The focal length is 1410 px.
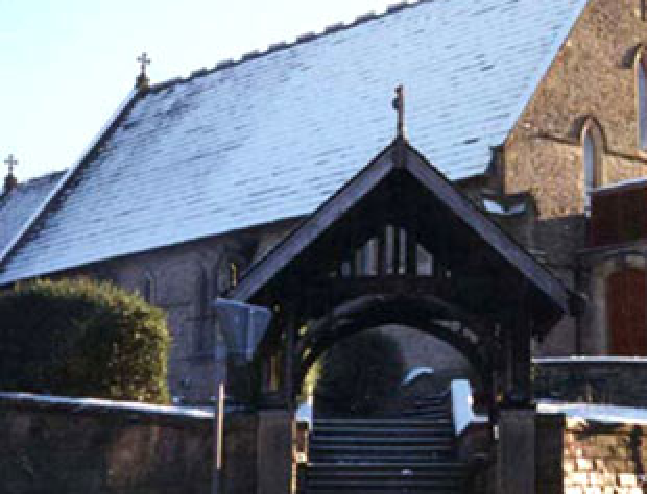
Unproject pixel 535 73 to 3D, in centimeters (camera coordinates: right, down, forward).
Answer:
(542, -443, 3573)

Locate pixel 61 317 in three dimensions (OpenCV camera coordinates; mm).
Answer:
(-4548, 1224, 25003)

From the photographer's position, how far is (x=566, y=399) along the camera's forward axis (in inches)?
1114

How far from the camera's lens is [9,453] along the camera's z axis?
75.1 feet

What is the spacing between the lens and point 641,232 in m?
34.9

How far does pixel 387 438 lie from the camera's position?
23.4m

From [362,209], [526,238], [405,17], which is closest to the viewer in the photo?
[362,209]

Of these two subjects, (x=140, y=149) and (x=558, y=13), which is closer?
(x=558, y=13)

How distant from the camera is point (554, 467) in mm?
19950

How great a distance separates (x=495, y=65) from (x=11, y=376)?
55.9ft

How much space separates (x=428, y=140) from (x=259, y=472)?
1861 cm

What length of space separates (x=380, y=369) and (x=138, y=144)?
60.6 ft

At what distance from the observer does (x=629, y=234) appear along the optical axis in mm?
35209

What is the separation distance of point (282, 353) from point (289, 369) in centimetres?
46

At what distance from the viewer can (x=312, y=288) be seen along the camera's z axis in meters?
19.6

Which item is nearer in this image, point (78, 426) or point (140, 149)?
point (78, 426)

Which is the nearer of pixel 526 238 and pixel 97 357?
pixel 97 357

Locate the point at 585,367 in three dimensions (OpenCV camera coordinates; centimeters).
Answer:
(536, 248, 2877)

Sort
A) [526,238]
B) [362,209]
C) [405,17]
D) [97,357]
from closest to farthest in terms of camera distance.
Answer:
[362,209] → [97,357] → [526,238] → [405,17]

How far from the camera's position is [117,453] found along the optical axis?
69.7 ft

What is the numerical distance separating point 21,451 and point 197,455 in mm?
3836

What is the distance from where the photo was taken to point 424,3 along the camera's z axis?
4305 cm

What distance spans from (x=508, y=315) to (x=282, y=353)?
320cm
